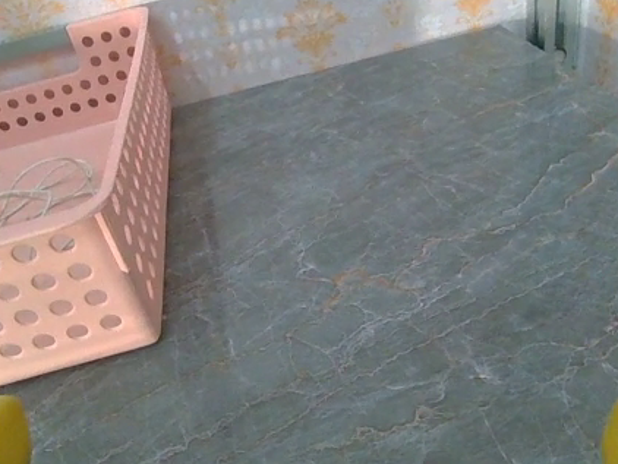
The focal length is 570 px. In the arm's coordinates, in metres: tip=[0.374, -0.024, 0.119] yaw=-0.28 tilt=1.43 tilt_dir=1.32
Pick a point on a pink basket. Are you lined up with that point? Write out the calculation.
Pink basket: at (53, 292)
Where the gripper would land if lowered straight down: below the image
Offset right in the image ≈ -0.116 m
Offset up in the image ≈ 0.111 m
Image right, in the arm's axes = (cos(yaw), sin(yaw)) = (cos(-0.28), sin(-0.28)) = (0.961, -0.276)
Image up, in the arm's axes = (-sin(yaw), cos(yaw)) = (0.276, 0.961)
Move = offset right × image right + offset up × image up = -0.116 × (0.961, -0.276) + 0.111 × (0.276, 0.961) = (-0.081, 0.139) m
Goal = tip + move = (0.374, -0.024) + (-0.081, 0.139) = (0.293, 0.115) m
Length of the move = √((-0.081)² + 0.139²) = 0.161 m
Lined up (within 0.02 m)? 0.161 ≥ 0.02, so no
